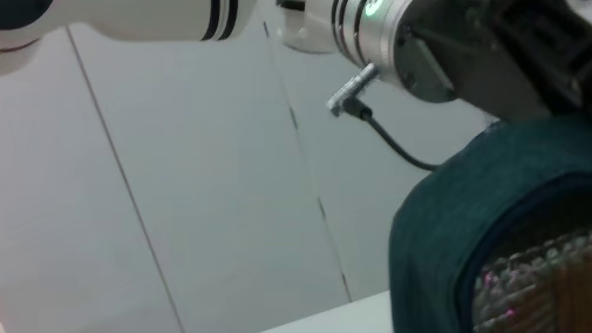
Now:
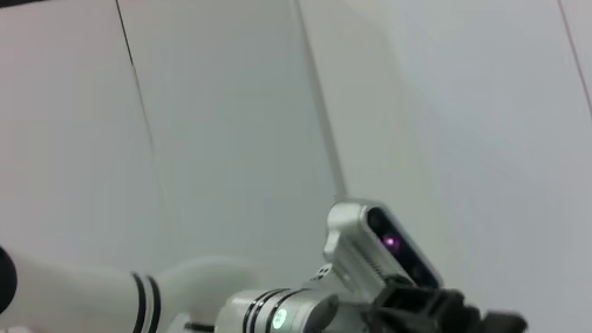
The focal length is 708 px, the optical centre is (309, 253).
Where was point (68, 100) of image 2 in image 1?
out of view
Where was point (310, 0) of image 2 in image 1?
out of view
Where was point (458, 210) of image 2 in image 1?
out of view
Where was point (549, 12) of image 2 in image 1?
out of view
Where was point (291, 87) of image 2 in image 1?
out of view
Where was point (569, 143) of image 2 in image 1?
out of view
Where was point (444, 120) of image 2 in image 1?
out of view
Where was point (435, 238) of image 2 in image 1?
out of view
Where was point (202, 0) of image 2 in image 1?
out of view
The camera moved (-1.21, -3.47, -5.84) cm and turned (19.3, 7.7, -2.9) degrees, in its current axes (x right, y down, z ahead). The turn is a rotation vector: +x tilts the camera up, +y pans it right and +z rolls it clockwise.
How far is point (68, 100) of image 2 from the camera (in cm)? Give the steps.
In image 1: out of view, so can't triangulate
Estimated depth ~ 146.4 cm
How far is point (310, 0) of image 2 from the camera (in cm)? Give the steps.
In image 1: out of view, so can't triangulate
Estimated depth ~ 133.7 cm
